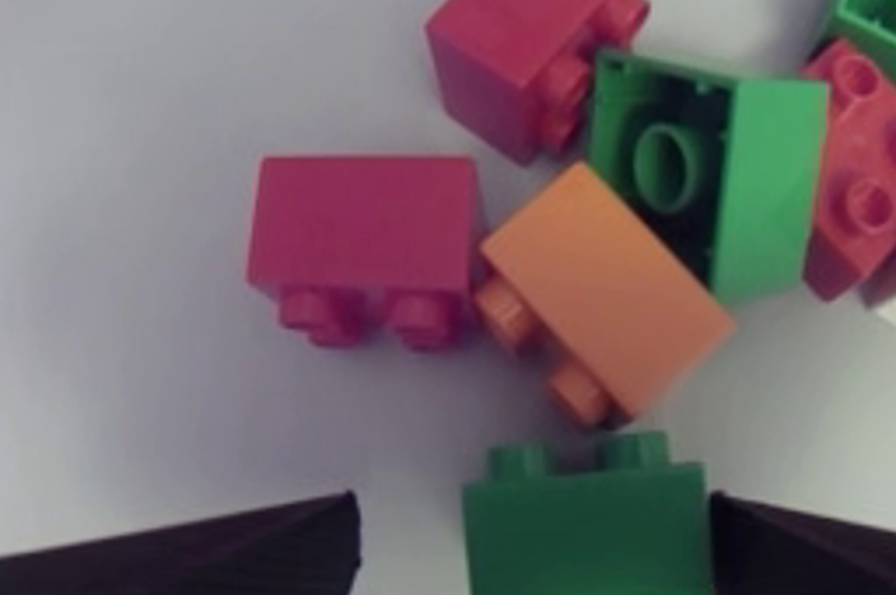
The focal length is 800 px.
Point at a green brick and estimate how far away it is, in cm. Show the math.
Pixel: (586, 540)
Edges: (468, 539), (705, 516)
Size in pixels = sqrt((705 - 468)^2 + (539 - 516)^2) = 238 px
Actual size: about 3.1 cm
Depth = focal length * actual size / size in pixels = 800 * 3.1 / 238 = 10.4 cm
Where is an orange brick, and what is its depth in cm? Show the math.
Pixel: (586, 288)
Edges: (513, 218), (666, 386)
Size in pixels = sqrt((666 - 513)^2 + (386 - 218)^2) = 227 px
Actual size: about 3.0 cm
Depth = focal length * actual size / size in pixels = 800 * 3.0 / 227 = 10.6 cm
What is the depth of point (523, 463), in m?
0.105
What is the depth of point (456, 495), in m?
0.130
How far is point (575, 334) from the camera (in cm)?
10.4
